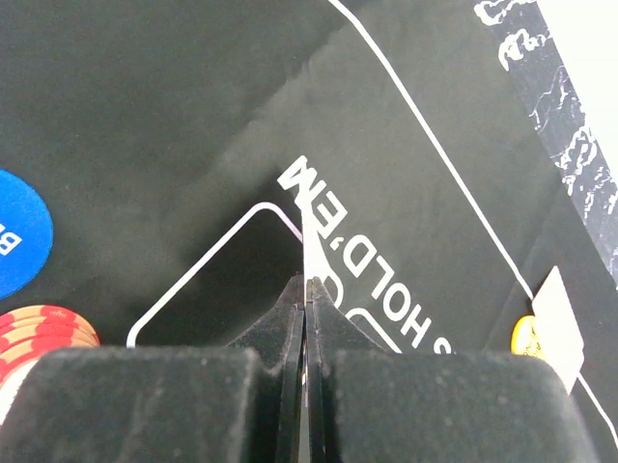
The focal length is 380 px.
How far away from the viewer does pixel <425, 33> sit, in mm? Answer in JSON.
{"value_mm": 266}
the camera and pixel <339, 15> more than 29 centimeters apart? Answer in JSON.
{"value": false}
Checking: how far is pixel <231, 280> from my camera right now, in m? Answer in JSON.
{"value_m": 0.18}
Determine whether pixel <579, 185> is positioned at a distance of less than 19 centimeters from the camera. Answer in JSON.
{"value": false}
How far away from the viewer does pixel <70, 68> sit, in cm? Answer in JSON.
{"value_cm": 15}
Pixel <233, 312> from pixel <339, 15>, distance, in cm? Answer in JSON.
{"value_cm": 18}
